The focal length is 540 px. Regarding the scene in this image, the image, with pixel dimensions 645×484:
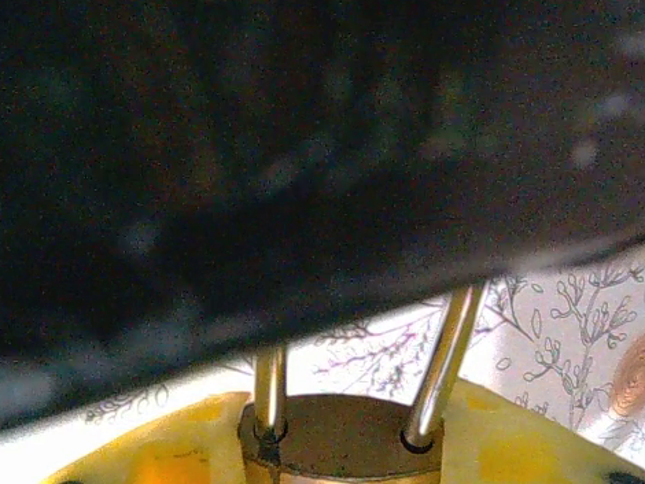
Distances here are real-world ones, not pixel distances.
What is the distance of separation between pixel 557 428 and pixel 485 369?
0.319 feet

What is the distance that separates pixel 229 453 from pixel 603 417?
19.6cm

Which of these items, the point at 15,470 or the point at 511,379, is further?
the point at 511,379

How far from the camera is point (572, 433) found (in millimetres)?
71

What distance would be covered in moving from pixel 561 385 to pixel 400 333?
0.281 ft

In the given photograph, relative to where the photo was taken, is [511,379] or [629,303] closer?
[511,379]

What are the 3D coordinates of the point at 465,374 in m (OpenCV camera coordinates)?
(0.044, 0.040, 0.163)

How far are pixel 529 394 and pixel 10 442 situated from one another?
15.3 centimetres

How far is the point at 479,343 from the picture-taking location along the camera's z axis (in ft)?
0.533

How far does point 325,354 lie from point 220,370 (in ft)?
0.090

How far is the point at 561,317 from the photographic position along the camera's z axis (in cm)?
18.0

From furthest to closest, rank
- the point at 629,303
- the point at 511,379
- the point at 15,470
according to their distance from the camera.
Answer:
1. the point at 629,303
2. the point at 511,379
3. the point at 15,470

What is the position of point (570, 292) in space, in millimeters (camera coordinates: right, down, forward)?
(83, 17, 178)

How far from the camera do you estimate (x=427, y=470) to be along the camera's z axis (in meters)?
0.076

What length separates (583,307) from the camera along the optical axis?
0.607 ft

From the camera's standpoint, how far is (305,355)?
0.430 ft

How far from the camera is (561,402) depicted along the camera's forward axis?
0.196 meters

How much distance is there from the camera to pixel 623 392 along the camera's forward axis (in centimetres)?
21.7

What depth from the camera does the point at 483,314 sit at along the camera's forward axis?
6.26 inches

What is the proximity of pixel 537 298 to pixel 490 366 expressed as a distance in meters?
0.026

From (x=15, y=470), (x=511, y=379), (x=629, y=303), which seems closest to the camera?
(x=15, y=470)

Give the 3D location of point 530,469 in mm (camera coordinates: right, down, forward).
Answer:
(28, 31, 73)
